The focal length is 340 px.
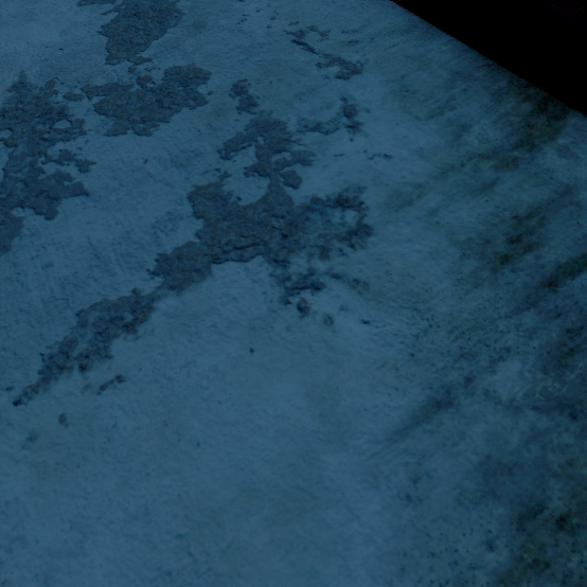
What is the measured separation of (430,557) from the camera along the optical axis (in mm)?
407

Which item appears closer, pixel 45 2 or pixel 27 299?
pixel 27 299

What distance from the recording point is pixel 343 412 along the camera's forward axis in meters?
0.48

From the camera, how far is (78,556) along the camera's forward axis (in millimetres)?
429

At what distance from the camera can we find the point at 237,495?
17.6 inches

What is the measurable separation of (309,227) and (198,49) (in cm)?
67

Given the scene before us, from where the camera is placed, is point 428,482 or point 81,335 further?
point 81,335

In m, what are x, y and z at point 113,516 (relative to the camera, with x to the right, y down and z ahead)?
(-0.23, 0.29, 0.45)

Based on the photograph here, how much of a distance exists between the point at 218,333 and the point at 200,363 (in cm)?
5

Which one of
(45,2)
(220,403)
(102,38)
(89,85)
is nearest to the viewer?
(220,403)

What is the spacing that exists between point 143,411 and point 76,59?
0.99 metres

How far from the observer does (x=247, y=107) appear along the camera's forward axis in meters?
0.78

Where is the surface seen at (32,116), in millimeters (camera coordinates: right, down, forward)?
(-642, -437, 820)

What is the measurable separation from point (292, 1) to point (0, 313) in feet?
3.60

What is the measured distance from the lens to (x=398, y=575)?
402 mm

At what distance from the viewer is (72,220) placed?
67 centimetres

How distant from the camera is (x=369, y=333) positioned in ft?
1.73

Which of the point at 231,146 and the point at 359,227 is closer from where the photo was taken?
the point at 359,227

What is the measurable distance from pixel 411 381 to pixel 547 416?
0.18 m

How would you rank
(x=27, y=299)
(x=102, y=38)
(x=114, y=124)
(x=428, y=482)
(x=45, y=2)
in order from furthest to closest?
(x=45, y=2) > (x=102, y=38) > (x=114, y=124) > (x=27, y=299) > (x=428, y=482)

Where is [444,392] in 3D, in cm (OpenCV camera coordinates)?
(21, 14, 48)

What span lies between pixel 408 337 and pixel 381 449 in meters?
0.17

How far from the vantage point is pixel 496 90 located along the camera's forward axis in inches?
29.5
